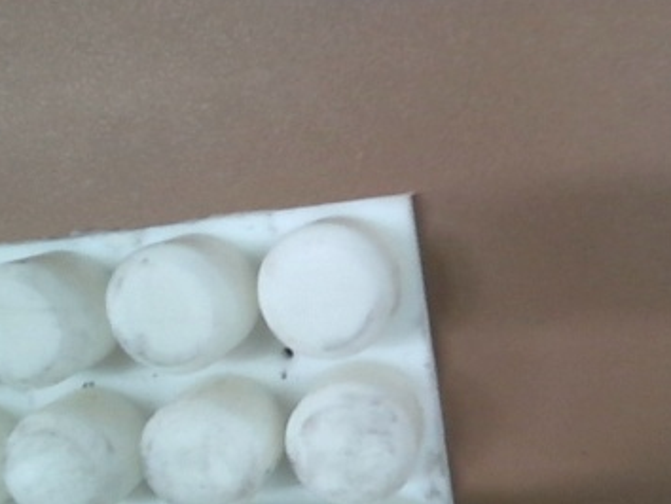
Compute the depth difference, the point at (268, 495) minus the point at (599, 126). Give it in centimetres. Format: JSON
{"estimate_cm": 2.8}
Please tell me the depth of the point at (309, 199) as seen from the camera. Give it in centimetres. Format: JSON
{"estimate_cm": 16.2}
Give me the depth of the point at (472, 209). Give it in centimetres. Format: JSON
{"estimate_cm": 15.4}
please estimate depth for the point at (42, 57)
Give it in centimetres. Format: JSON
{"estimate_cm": 17.0}
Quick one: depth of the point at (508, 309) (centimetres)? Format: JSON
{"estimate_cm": 15.6}
